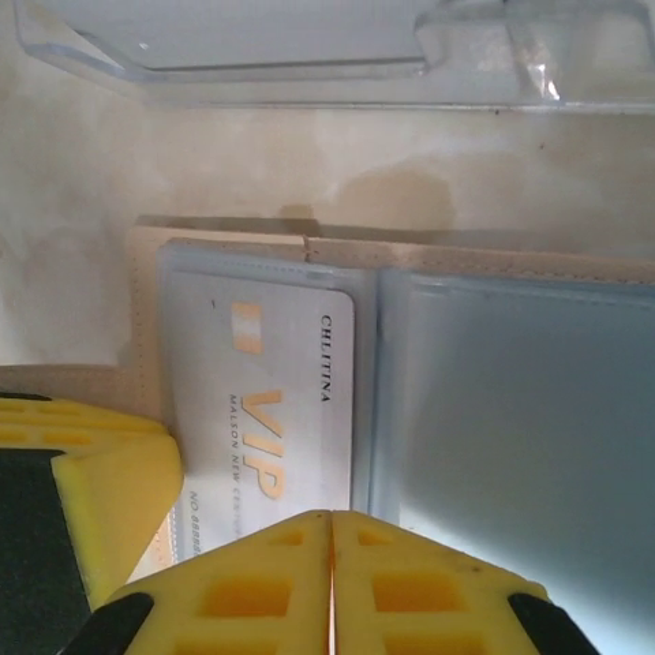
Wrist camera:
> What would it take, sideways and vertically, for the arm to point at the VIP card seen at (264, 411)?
left: 16 mm; up: 2 mm
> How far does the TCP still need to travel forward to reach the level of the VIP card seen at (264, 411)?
35 mm
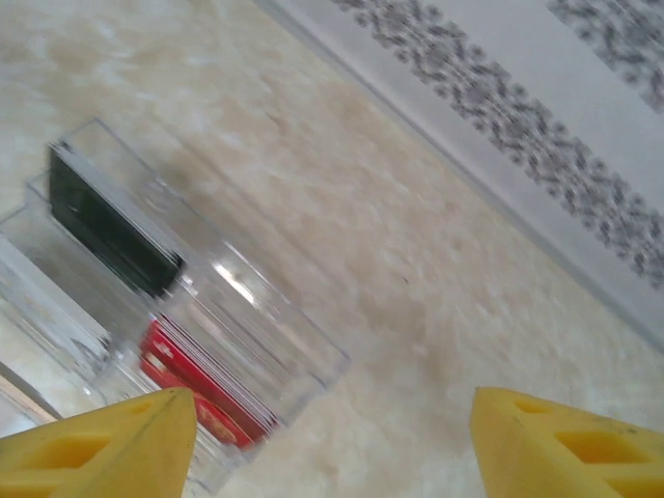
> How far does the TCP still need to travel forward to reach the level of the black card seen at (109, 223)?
133 mm
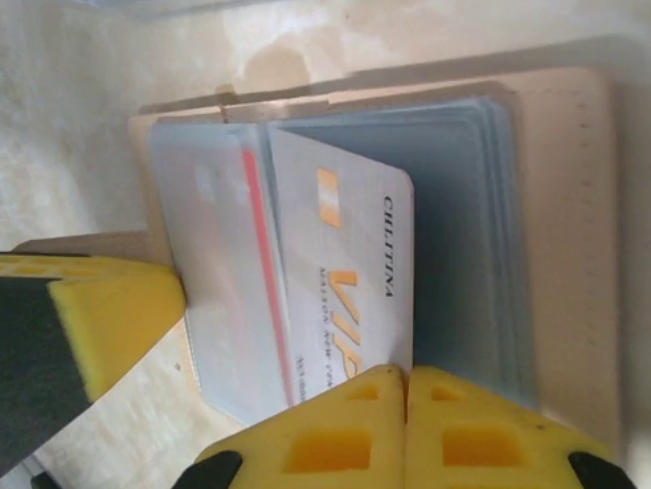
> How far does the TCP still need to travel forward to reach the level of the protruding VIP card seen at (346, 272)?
23 mm
